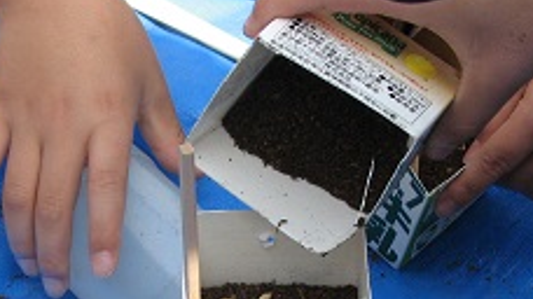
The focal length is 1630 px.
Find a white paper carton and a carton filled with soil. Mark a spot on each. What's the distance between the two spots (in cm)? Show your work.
White paper carton: at (351, 73), depth ≈ 64.1 cm
Carton filled with soil: at (321, 122), depth ≈ 67.9 cm
Difference across the image ≈ 2.0 cm
Depth difference = 67.9 - 64.1 = 3.8 cm
Straight-line distance = sqrt(difference across the image^2 + depth difference^2) = sqrt(2.0^2 + 3.8^2) = 4.3 cm
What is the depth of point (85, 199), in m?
0.738
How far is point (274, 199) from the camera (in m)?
0.669
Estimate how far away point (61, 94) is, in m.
0.753
